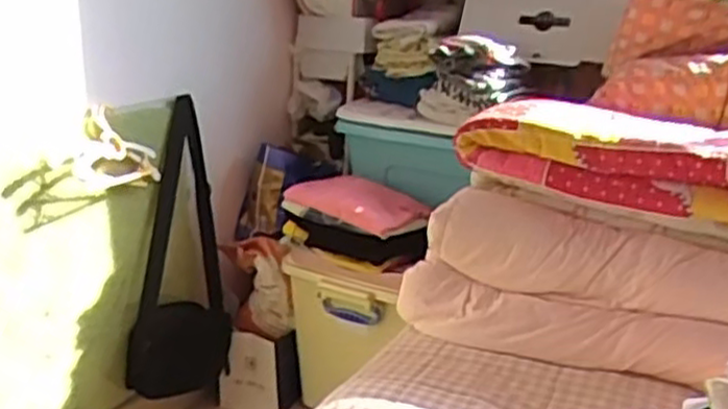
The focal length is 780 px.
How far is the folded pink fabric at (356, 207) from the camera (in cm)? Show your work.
Edges: (289, 188), (411, 230)
True span ≈ 28.6 cm
Span in pixels = √((411 − 289)² + (230 − 188)²) = 129 px
Depth = focal length × true span / span in pixels = 780 × 28.6 / 129 = 172.9 cm
